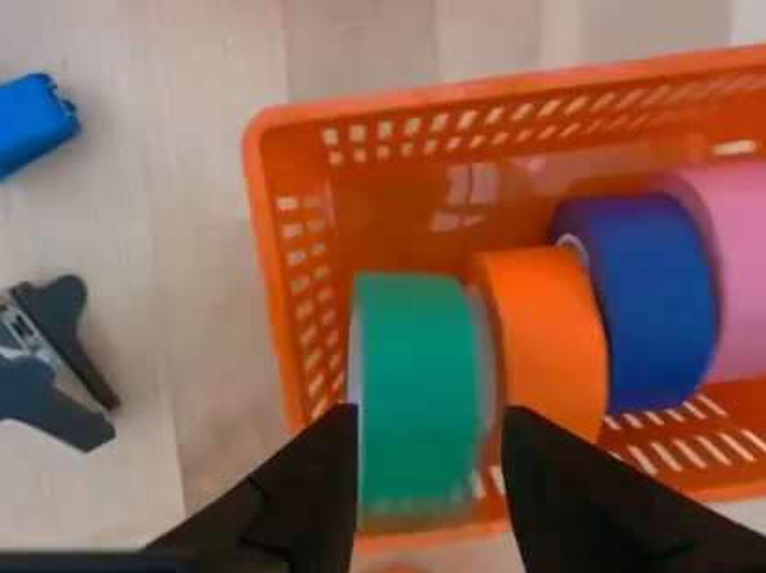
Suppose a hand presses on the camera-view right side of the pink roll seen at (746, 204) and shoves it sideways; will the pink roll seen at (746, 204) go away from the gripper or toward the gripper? toward the gripper
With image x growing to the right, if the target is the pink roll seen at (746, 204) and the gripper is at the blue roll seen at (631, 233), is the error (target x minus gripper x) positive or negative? positive
